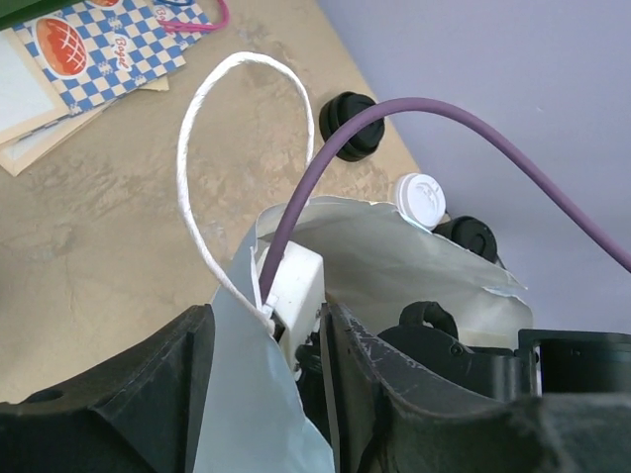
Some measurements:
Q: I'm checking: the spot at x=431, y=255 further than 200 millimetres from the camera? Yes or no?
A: yes
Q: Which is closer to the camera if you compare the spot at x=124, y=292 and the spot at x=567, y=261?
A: the spot at x=124, y=292
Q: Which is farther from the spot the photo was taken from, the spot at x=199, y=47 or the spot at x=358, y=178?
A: the spot at x=358, y=178
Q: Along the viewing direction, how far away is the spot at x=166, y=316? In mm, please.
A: approximately 397 millimetres
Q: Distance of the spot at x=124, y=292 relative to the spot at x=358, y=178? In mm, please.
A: approximately 339 millimetres
